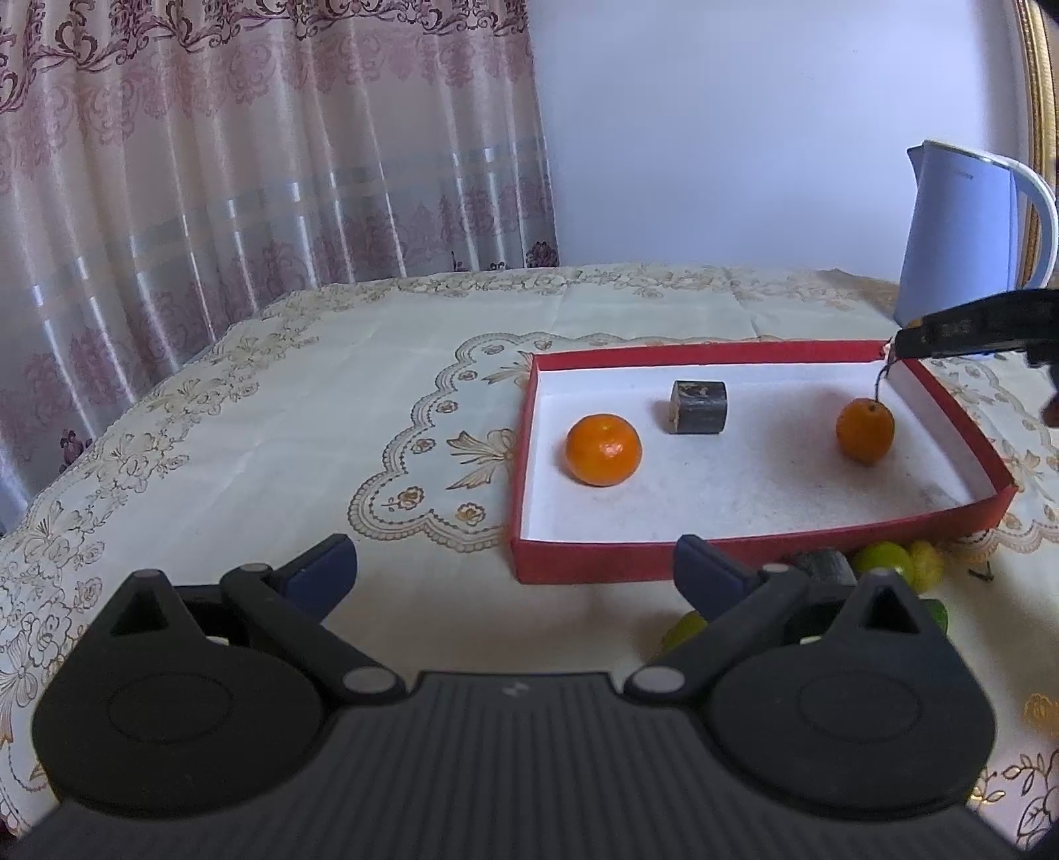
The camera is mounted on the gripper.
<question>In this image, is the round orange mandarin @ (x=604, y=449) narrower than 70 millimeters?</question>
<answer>yes</answer>
